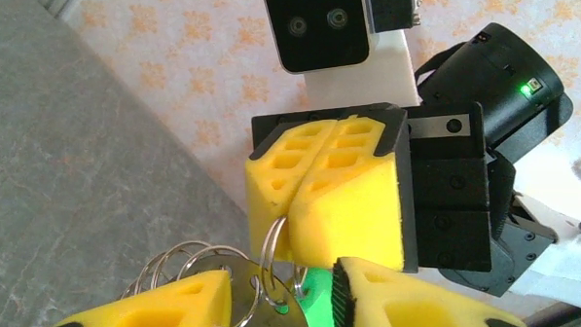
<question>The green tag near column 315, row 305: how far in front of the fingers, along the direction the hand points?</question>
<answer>Approx. 1 cm.</answer>
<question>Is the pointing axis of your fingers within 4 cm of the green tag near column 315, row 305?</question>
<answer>yes</answer>
